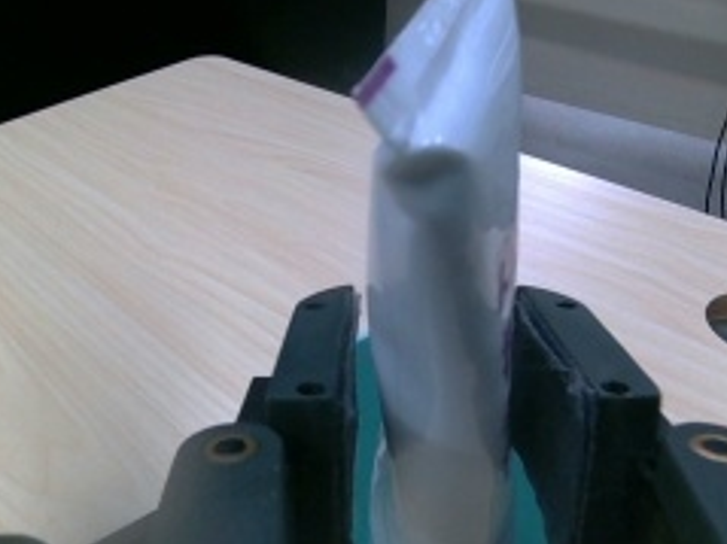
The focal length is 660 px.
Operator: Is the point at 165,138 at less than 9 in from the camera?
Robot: No.
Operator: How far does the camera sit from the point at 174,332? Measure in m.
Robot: Around 0.34 m.
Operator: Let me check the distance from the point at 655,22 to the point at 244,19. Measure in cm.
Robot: Around 84 cm.
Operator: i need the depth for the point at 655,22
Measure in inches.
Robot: Around 54 in.
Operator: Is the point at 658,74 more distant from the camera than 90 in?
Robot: No.
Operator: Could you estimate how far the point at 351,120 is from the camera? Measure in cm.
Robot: Around 53 cm.
